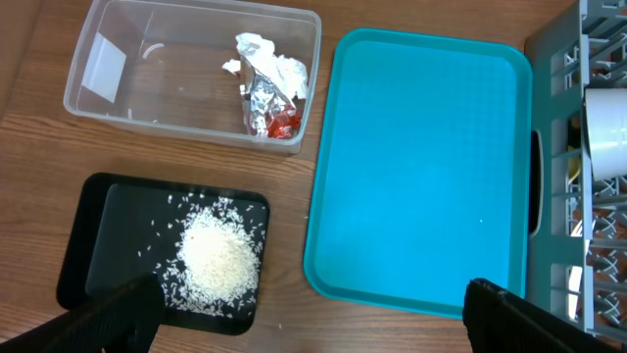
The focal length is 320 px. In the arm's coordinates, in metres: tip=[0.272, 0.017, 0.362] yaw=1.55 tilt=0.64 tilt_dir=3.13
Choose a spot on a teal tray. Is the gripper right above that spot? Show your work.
Teal tray: at (416, 229)
Where the gripper would land: (314, 248)
Offset right in the image ≈ 0.146 m
Offset up in the image ≈ 0.028 m
Image right, in the arm's axes = (cos(yaw), sin(yaw)) = (cos(1.55), sin(1.55)) = (0.021, 1.000)
Image up, in the arm's axes = (-sin(yaw), cos(yaw)) = (-1.000, 0.021)
Move = offset right × image right + offset up × image up = 0.146 × (0.021, 1.000) + 0.028 × (-1.000, 0.021) = (-0.025, 0.147) m
Target = tip + move = (0.272, 0.017) + (-0.025, 0.147) = (0.247, 0.164) m
Length of the move = √((-0.025)² + 0.147²) = 0.149 m
Lined up (within 0.02 m)? 0.149 ≥ 0.02, so no
